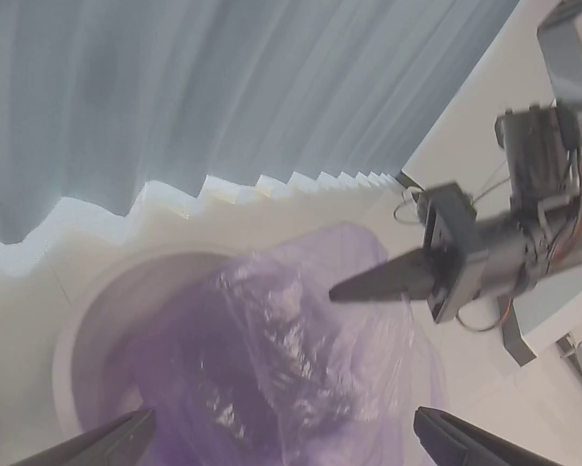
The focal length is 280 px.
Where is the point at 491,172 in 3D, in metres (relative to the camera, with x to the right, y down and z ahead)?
(1.297, -0.432, 1.590)

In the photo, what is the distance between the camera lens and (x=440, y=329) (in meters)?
0.79

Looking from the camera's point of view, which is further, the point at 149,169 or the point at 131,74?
the point at 149,169

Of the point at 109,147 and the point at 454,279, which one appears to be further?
the point at 109,147

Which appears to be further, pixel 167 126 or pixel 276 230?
pixel 276 230

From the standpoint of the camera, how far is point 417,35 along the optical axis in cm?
84.4

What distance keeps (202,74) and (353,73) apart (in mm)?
497

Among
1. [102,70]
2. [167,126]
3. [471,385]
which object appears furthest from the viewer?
[471,385]

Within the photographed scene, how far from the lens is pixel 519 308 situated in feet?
3.47

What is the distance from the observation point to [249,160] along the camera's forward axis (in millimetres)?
731

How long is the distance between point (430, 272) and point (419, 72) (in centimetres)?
117.5

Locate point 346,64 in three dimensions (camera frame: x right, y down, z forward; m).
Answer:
(0.158, -0.479, 0.735)

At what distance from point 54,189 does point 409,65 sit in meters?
1.17

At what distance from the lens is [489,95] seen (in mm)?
1485

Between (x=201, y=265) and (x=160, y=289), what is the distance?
4.2cm

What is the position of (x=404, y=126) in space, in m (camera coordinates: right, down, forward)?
(0.563, -0.543, 1.326)

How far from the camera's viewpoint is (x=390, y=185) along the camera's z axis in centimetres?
169.0

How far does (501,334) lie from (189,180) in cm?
136.5

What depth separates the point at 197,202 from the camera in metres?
0.68

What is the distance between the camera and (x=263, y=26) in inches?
17.53

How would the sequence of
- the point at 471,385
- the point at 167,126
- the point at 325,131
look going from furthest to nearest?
the point at 325,131 > the point at 471,385 > the point at 167,126

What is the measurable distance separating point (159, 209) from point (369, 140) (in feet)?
3.04

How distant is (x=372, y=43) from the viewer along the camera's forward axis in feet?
2.42
